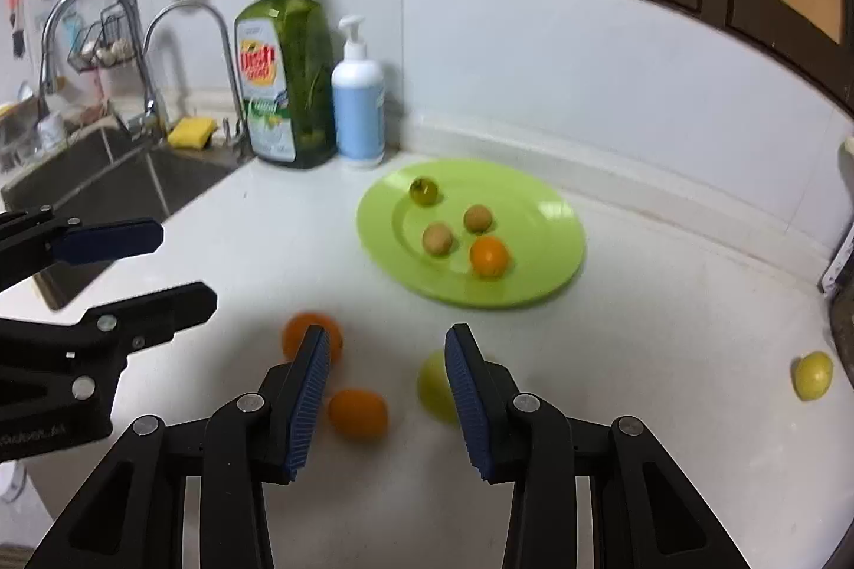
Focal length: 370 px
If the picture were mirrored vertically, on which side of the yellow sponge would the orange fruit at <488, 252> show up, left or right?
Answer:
Right
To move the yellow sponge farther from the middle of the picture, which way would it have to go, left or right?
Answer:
Left
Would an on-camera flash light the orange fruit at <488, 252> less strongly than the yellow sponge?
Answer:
No
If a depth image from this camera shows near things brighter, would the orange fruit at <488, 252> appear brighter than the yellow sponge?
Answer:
Yes
